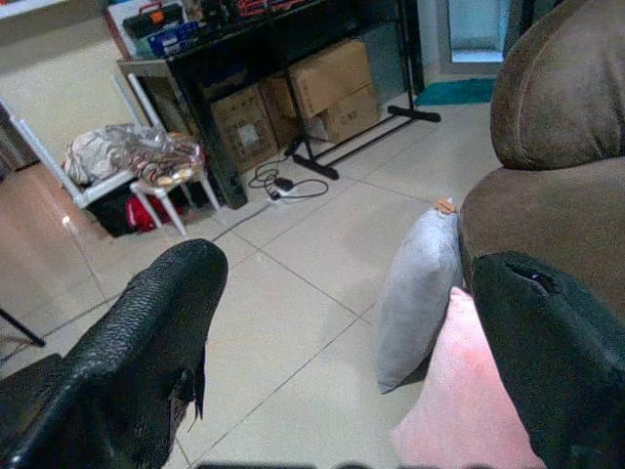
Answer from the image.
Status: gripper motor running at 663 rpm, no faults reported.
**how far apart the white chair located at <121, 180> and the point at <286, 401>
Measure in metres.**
1.32

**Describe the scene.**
This is an indoor room with a pale tiled floor, seen between two dark gripper fingers. A brown sofa stands on the right with a grey cushion and a pink one on the floor beside it. In the background are a dark table with cardboard boxes under it, a black metal stand, and a small white stool piled with bags.

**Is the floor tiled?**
Yes, the floor is covered with light-coloured tiles.

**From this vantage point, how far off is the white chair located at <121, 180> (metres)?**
1.79

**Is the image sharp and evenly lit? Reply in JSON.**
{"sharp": false, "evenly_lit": false, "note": "somewhat grainy and soft, with bright reflections on the floor"}

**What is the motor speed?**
663 rpm

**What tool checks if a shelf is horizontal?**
A spirit level

